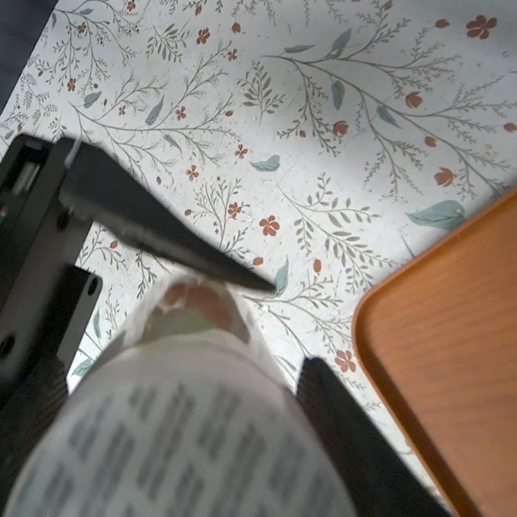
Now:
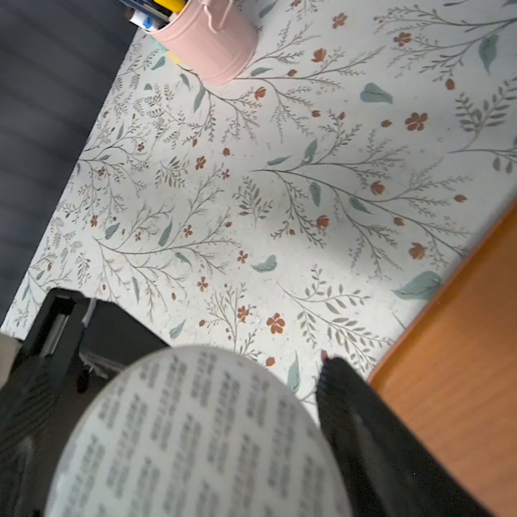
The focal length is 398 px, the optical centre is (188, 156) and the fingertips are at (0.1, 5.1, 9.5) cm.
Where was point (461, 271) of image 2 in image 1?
[494, 208]
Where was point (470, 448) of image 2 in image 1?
[452, 372]
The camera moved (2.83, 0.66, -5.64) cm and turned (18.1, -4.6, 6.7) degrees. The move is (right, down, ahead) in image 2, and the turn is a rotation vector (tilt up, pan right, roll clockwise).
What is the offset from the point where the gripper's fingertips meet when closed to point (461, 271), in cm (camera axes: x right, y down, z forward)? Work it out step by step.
Same point in image 1: (494, 208)
Lens distortion: small
Corrected for the turn = (494, 208) rotated by (-18.1, 4.6, -6.7) degrees = (591, 309)
Disparity in x = 591 − 461 = 130 px
Pixels from centre = 591 − 188 = 403 px
Depth = (focal length × move right − pixels from centre × move ahead) / disparity = (398 × 2.83 − 403 × (-5.64)) / 130 = (1126.34 − (-2272.92)) / 130 = 3399.26 / 130 = 26.1 cm
Right of the camera ≈ 18.0 cm
Down from the camera ≈ 7.1 cm
From the fingertips = (right, down, depth) − fingertips = (18.0, 7.1, 26.1) − (0.1, 5.1, 9.5) = (17.9, 2.0, 16.6) cm
Would the fingertips close on that exact spot? no
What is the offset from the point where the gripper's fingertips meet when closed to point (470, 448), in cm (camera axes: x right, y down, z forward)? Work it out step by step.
Same point in image 1: (452, 372)
Lens distortion: small
Corrected for the turn = (452, 372) rotated by (-18.1, 4.6, -6.7) degrees = (625, 552)
Disparity in x = 625 − 470 = 155 px
Pixels from centre = 625 − 188 = 437 px
Depth = (focal length × move right − pixels from centre × move ahead) / disparity = (398 × 2.83 − 437 × (-5.64)) / 155 = (1126.34 − (-2464.68)) / 155 = 3591.02 / 155 = 23.2 cm
Right of the camera ≈ 16.5 cm
Down from the camera ≈ 15.9 cm
From the fingertips = (right, down, depth) − fingertips = (16.5, 15.9, 23.2) − (0.1, 5.1, 9.5) = (16.4, 10.8, 13.7) cm
Would the fingertips close on that exact spot? no
